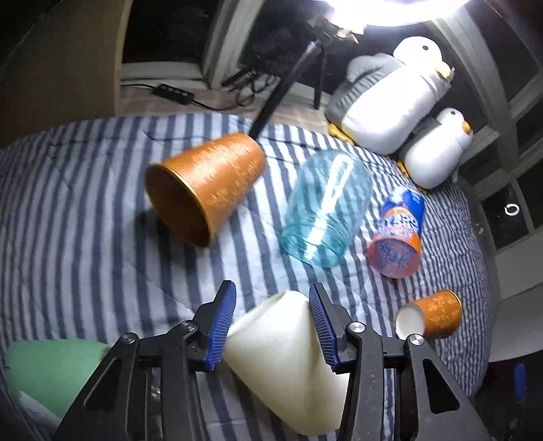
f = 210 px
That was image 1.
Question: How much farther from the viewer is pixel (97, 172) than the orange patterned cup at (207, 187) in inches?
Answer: roughly 1.1 inches

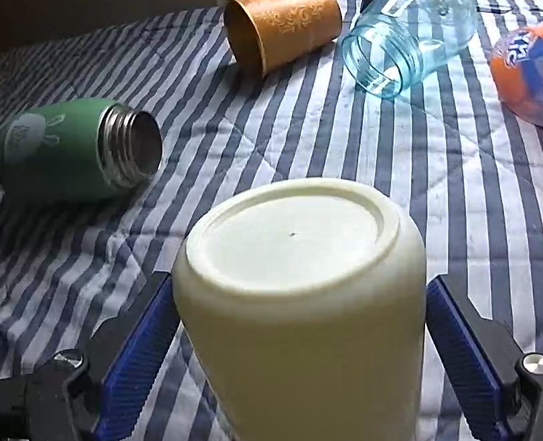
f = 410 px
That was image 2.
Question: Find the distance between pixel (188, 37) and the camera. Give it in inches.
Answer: roughly 17.1 inches

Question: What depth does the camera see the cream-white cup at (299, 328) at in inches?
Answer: roughly 3.5 inches

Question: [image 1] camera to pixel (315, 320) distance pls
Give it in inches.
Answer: roughly 4.1 inches

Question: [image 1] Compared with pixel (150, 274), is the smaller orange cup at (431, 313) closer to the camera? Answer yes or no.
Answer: no

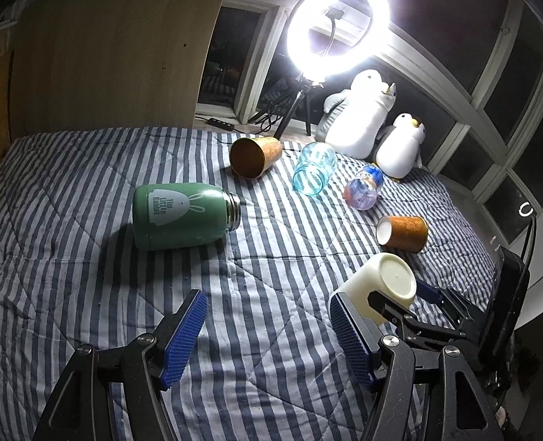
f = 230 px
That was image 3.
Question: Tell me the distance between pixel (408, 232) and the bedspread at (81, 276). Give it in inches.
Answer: roughly 19.6 inches

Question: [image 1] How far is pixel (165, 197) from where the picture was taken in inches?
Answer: roughly 6.0 inches

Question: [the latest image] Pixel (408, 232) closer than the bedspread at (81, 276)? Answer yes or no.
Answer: no

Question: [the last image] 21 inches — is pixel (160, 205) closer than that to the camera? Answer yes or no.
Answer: yes

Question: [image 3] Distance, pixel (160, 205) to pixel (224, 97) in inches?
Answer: roughly 19.1 inches

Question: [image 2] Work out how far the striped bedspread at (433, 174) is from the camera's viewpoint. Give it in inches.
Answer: roughly 9.3 inches

